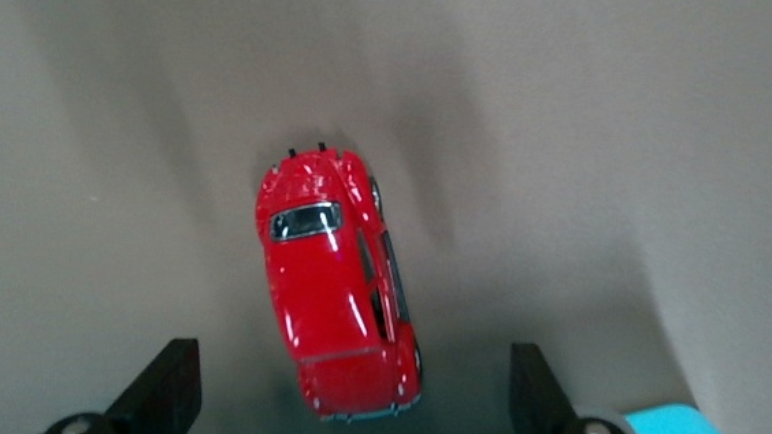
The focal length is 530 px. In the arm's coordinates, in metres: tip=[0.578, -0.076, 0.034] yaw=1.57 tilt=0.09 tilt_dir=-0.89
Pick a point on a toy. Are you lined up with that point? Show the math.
Toy: at (337, 282)
Going straight down, the gripper lands at: (365, 331)
Offset right in the picture ≈ -0.009 m
Offset up in the picture ≈ 0.018 m
Picture right, in the arm's axes = (cos(yaw), sin(yaw)) = (cos(1.57), sin(1.57)) = (0.001, 1.000)
Picture up, in the arm's axes = (-sin(yaw), cos(yaw)) = (-1.000, 0.001)
Move = offset right · picture right + offset up · picture up = -0.009 · (0.001, 1.000) + 0.018 · (-1.000, 0.001) = (-0.018, -0.009) m
Target = tip + move = (0.578, -0.076) + (-0.018, -0.009) = (0.560, -0.085) m
Length of the move = √((-0.018)² + (-0.009)²) = 0.02012 m
Lined up (within 0.02 m)? 0.02012 ≥ 0.02, so no
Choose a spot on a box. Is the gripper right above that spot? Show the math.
Box: at (671, 425)
Going straight down, the gripper lands at: (365, 331)
Offset right in the picture ≈ 0.110 m
Offset up in the picture ≈ -0.042 m
Picture right, in the arm's axes = (cos(yaw), sin(yaw)) = (cos(1.57), sin(1.57)) = (0.001, 1.000)
Picture up, in the arm's axes = (-sin(yaw), cos(yaw)) = (-1.000, 0.001)
Move = offset right · picture right + offset up · picture up = 0.110 · (0.001, 1.000) + (-0.042) · (-1.000, 0.001) = (0.042, 0.110) m
Target = tip + move = (0.578, -0.076) + (0.042, 0.110) = (0.620, 0.034) m
Length of the move = √(0.042² + 0.110²) = 0.118 m
Lined up (within 0.02 m)? 0.118 ≥ 0.02, so no
